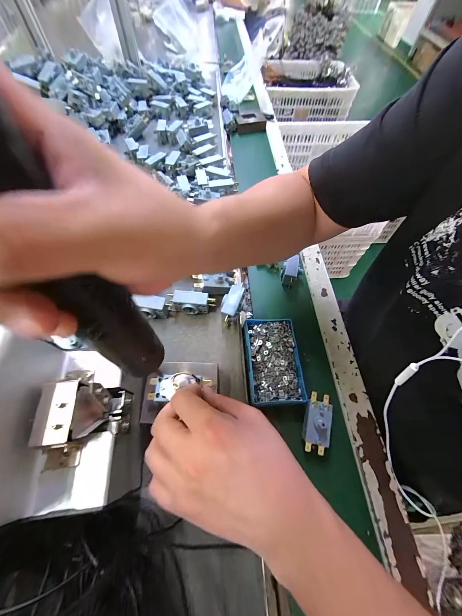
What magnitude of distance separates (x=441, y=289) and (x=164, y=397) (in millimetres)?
288

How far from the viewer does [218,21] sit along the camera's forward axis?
1093mm

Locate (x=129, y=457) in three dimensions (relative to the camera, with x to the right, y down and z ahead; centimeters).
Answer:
(-9.1, 13.5, 21.2)

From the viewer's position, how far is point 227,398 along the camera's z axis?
220mm

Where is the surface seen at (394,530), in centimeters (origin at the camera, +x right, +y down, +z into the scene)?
(17.2, 23.3, 24.6)

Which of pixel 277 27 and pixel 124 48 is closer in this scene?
pixel 124 48

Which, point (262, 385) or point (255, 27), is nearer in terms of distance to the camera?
point (262, 385)

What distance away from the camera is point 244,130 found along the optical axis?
2.026ft

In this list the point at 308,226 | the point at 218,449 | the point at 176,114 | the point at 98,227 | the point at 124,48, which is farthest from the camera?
the point at 124,48

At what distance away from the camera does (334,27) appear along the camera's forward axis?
70.36 inches

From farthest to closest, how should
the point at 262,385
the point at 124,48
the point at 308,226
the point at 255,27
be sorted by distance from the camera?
1. the point at 255,27
2. the point at 124,48
3. the point at 262,385
4. the point at 308,226

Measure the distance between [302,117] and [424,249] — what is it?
1.30 m

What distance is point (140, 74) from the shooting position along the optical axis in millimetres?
568

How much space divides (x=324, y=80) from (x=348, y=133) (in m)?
0.51

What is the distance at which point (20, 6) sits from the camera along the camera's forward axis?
1.953 ft

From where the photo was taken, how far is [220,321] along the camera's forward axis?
32.4cm

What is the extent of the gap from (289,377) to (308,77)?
1632mm

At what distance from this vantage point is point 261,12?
1.20m

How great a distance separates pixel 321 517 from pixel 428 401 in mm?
190

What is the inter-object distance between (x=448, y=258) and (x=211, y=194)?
0.34m

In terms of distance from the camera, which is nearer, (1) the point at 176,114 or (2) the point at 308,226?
(2) the point at 308,226

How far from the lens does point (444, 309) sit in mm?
225

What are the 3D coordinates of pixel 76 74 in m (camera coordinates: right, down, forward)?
(-0.317, -0.479, 0.481)
